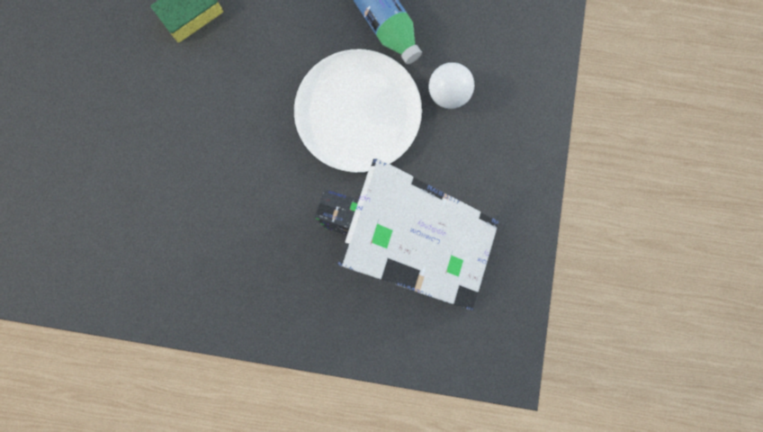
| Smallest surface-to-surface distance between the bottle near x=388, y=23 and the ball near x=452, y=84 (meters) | 0.038 m |
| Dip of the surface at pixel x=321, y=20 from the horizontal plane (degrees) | 0° |
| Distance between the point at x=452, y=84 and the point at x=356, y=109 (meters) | 0.162 m |
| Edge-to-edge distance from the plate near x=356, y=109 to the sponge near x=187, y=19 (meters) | 0.188 m |
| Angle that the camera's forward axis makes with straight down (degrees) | 8° |
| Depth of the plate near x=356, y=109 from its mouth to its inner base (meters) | 0.017 m |
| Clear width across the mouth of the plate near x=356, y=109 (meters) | 0.199 m |
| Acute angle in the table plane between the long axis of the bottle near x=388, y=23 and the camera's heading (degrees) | 32° |
